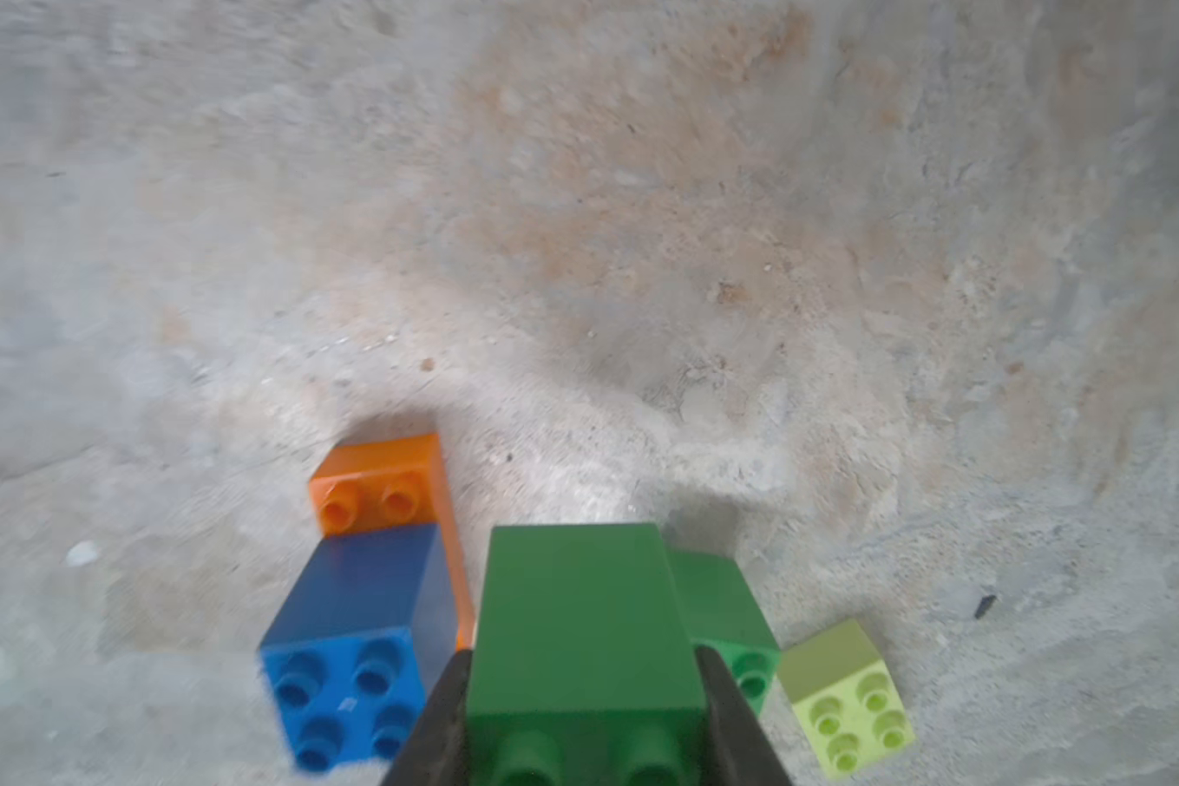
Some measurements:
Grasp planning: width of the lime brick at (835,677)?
about 3.1 cm
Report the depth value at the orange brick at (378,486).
about 15.2 cm
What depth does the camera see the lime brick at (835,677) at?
about 18.4 cm
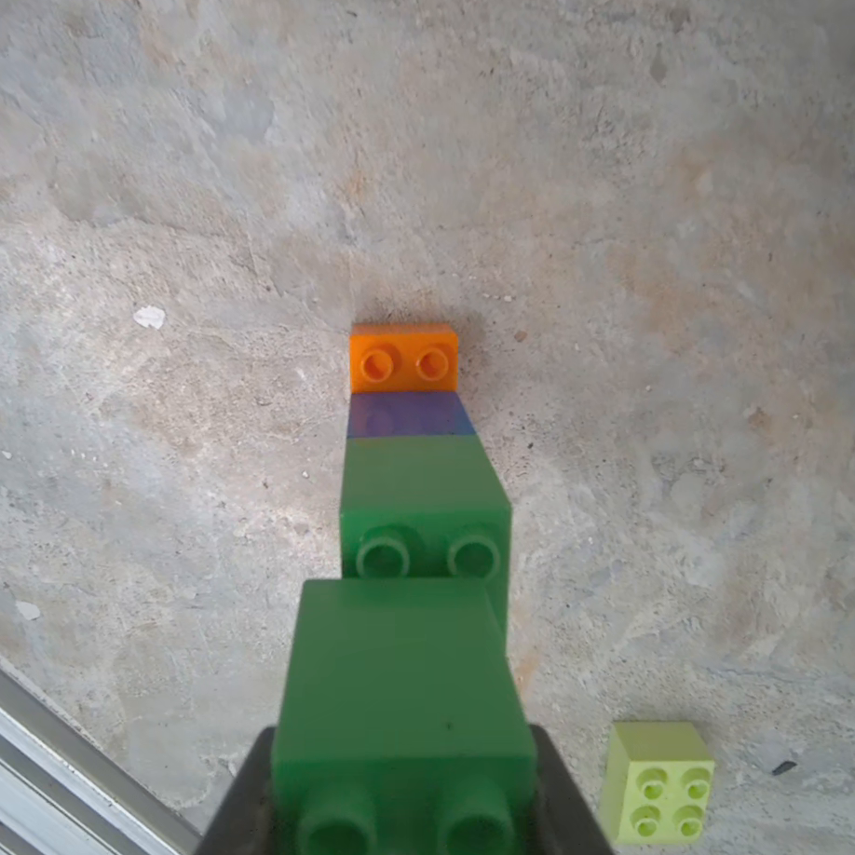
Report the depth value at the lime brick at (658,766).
about 22.7 cm
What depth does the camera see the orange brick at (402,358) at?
about 18.9 cm
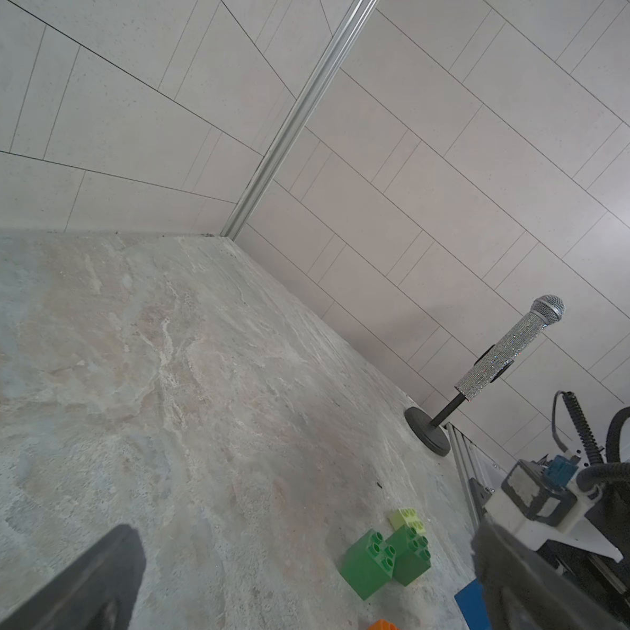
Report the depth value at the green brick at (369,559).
about 31.7 cm
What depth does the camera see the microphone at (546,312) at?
about 60.0 cm
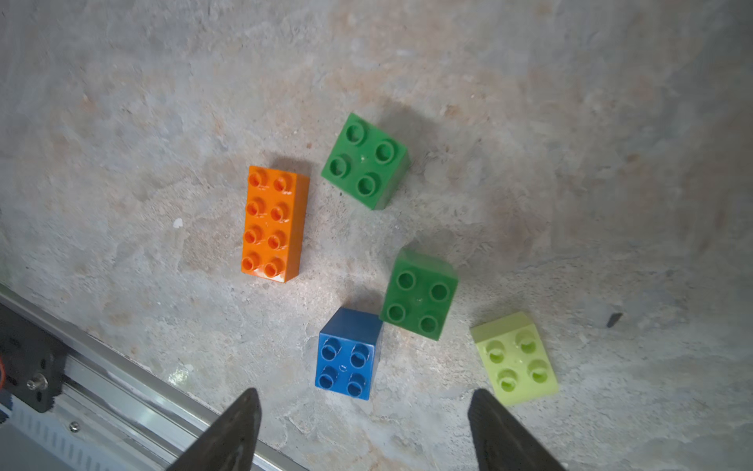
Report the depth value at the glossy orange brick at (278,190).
about 15.4 cm
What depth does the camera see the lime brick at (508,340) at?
about 14.3 cm
